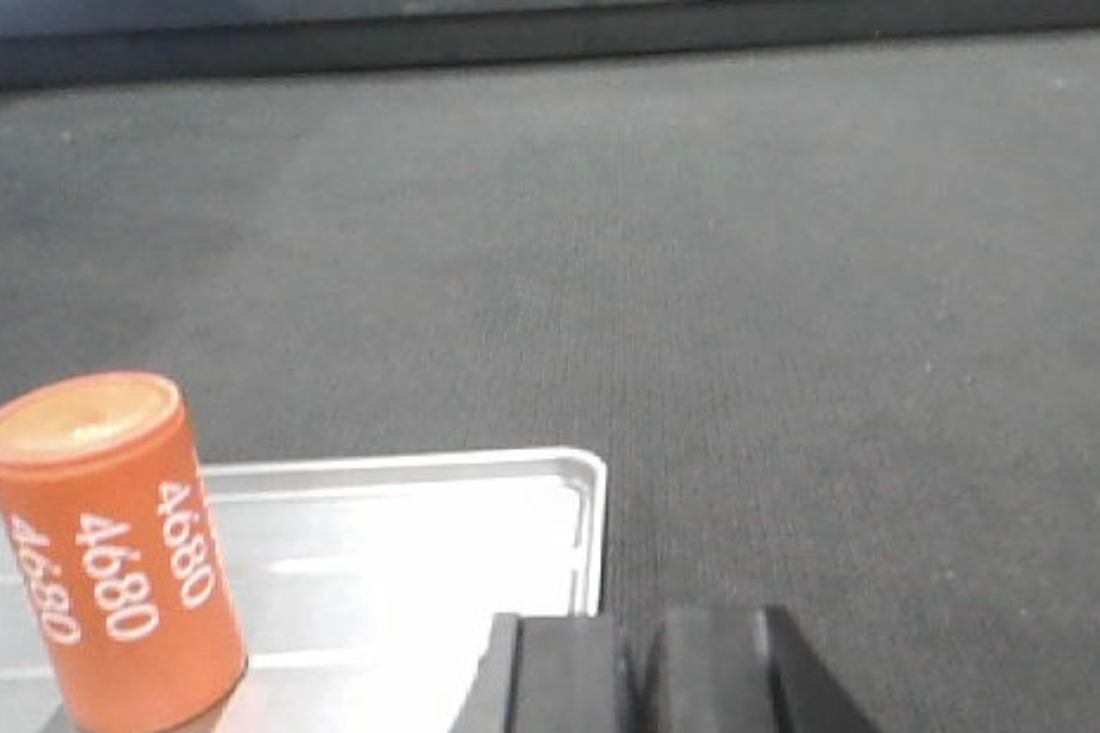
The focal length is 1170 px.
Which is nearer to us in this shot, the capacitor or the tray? Going with the capacitor.
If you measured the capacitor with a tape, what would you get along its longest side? close to 9.3 centimeters
